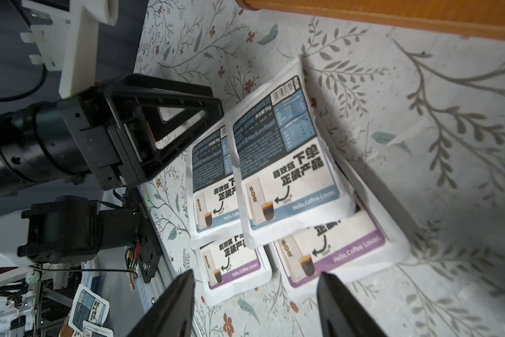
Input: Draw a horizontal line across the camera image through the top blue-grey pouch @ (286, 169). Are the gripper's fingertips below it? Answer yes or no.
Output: Yes.
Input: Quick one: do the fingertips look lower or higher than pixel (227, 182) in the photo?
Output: Lower.
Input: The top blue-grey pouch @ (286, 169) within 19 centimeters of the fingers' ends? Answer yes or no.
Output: Yes.
